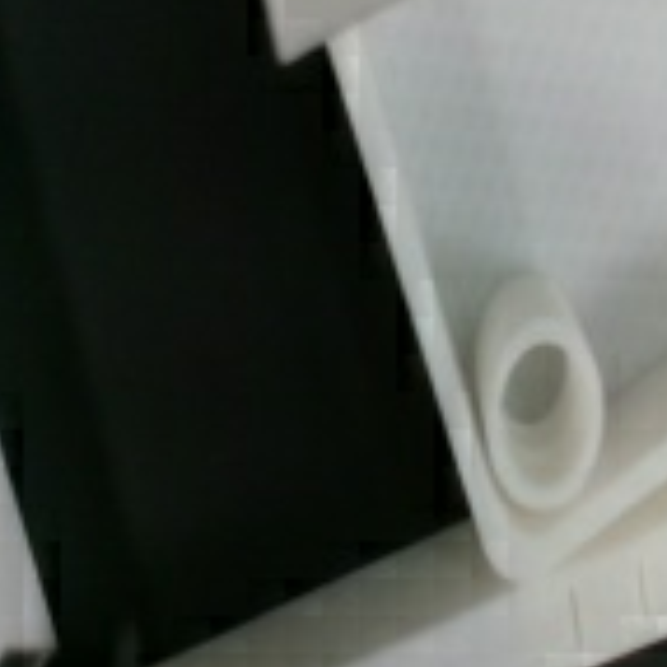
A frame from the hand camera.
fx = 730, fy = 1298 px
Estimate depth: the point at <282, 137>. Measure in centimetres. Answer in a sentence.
The point at <282, 137> sits about 22.1 cm away.
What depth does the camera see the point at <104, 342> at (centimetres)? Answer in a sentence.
It's 23.8 cm away.
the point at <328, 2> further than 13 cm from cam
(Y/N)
N
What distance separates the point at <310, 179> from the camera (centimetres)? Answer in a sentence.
That's 22.3 cm.
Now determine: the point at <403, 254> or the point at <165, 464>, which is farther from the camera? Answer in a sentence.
The farther one is the point at <165, 464>.
